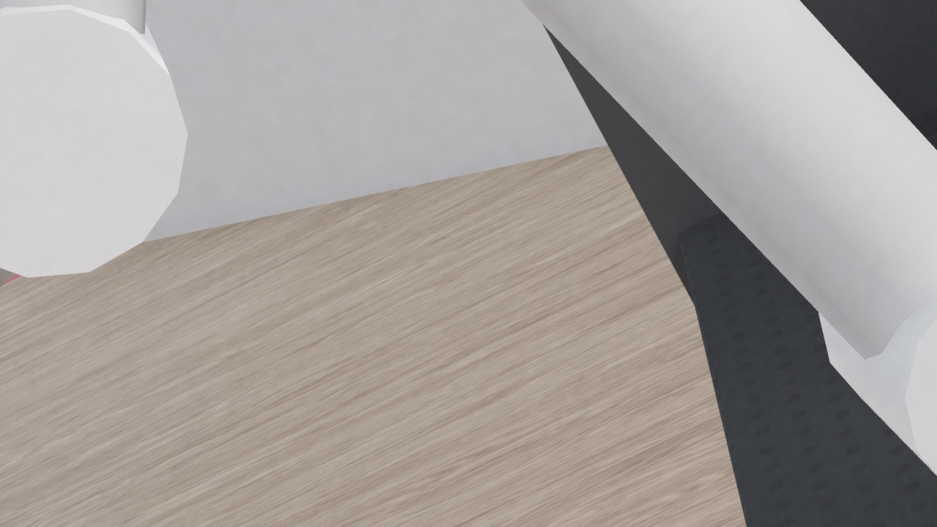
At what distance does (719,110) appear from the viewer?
876mm

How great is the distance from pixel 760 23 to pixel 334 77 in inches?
157.04

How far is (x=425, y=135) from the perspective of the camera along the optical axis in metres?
4.811

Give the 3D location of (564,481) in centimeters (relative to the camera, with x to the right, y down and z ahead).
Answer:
(11.4, 26.2, 368.9)

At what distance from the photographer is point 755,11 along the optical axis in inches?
34.35

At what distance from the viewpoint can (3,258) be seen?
0.865 metres

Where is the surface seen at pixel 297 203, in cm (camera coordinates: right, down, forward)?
(-28.1, -9.8, 506.3)

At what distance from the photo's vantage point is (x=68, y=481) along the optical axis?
14.787ft

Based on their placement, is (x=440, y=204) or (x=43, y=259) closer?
(x=43, y=259)

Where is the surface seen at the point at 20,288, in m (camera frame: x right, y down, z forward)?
(-0.792, 0.043, 5.453)

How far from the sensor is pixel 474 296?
171.27 inches

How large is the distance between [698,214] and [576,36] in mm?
797

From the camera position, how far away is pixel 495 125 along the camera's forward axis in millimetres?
4718

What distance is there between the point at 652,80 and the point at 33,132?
17.5 centimetres

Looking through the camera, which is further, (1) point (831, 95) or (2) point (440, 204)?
(2) point (440, 204)

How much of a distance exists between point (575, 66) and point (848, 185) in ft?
2.461

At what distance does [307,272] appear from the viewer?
4.784m

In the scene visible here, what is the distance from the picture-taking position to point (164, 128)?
863mm

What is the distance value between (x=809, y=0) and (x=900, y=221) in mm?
739

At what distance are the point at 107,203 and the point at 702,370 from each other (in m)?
2.932
